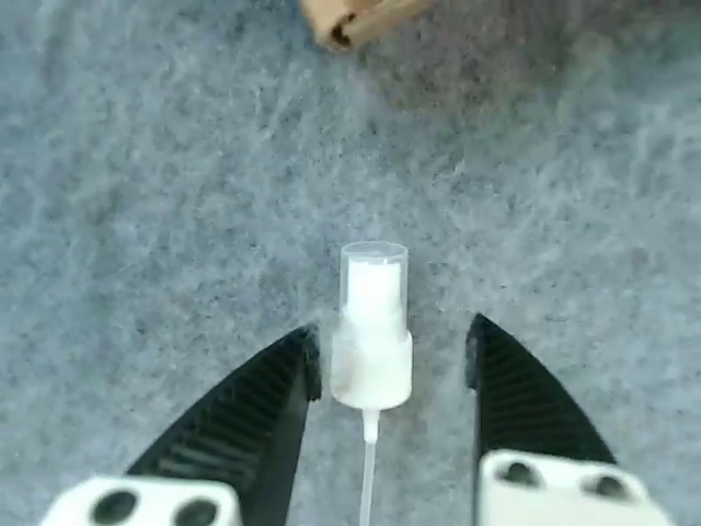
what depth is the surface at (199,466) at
83 mm.
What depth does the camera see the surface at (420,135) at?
127 mm.
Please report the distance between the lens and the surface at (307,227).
136 mm.
